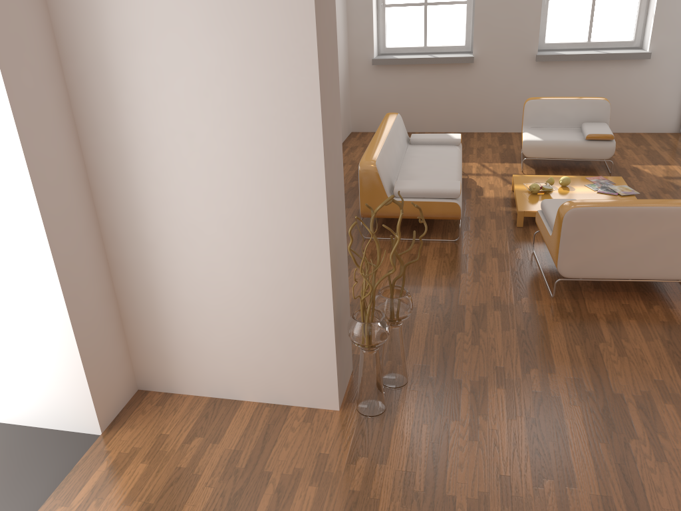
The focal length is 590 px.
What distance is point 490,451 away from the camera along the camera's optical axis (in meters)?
2.67

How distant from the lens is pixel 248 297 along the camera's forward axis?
280 centimetres

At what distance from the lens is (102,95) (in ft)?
8.26

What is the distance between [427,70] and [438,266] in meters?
4.35

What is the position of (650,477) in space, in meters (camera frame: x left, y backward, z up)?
(-1.31, -2.49, -0.94)

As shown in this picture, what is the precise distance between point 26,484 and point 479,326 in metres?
2.82

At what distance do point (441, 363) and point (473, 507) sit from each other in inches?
39.1

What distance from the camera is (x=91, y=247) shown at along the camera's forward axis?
2749mm

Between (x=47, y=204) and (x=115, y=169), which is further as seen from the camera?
(x=115, y=169)

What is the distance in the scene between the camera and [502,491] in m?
2.46

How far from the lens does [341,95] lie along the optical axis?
771 centimetres

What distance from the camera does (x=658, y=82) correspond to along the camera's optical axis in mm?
7359

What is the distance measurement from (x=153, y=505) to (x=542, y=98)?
5.88 metres

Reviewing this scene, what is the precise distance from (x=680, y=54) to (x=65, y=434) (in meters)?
7.70

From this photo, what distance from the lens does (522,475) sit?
8.31ft

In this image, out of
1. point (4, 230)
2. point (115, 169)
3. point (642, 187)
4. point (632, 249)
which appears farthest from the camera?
point (642, 187)

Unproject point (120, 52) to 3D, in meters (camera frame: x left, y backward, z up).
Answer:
(0.90, -2.42, 0.83)

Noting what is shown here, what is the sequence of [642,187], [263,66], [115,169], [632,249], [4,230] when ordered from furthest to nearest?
[642,187] → [632,249] → [115,169] → [4,230] → [263,66]

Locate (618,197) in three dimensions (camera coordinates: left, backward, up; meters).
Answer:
(-2.40, -5.11, 0.50)

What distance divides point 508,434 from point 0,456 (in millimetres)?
2690

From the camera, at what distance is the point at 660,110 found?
7485mm

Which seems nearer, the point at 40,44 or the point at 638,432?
the point at 40,44

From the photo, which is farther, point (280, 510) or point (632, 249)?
point (632, 249)
